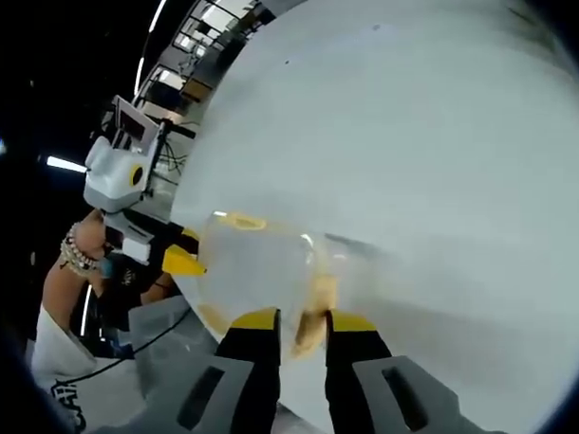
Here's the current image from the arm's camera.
What distance is the broad white tabletop at 444,163 from the camera at? I need it in meters. Round it.
0.13 m
Depth-wise, point 330,90 or point 451,117: which comes first?
Point 451,117
Camera distance of point 417,81? I need it in meters. Round it.
0.16 m
